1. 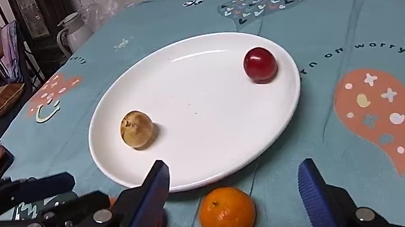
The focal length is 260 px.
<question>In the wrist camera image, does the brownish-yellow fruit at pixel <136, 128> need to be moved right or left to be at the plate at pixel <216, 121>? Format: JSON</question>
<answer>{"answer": "right"}</answer>
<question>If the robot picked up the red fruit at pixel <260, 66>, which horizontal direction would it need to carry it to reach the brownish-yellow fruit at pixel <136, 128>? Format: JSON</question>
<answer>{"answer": "left"}</answer>
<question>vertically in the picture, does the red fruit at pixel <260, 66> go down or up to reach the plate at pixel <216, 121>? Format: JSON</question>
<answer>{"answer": "down"}</answer>
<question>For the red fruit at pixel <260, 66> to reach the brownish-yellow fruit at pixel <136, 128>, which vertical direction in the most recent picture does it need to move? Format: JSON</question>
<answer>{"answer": "down"}</answer>
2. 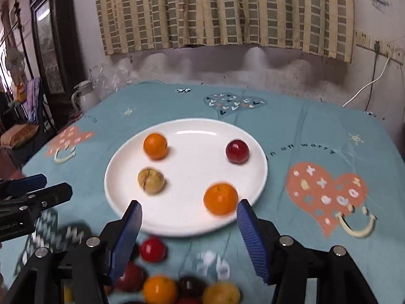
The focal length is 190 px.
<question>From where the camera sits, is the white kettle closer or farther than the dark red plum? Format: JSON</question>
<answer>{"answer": "farther"}</answer>
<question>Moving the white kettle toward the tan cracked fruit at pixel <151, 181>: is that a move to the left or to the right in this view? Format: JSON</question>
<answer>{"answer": "right"}</answer>
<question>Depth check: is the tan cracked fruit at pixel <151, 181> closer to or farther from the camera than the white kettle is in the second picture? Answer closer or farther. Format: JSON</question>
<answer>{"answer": "closer"}</answer>
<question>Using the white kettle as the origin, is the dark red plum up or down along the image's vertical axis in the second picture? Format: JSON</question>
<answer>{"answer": "down"}</answer>
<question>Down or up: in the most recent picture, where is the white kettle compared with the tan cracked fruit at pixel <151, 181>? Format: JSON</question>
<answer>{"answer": "up"}</answer>
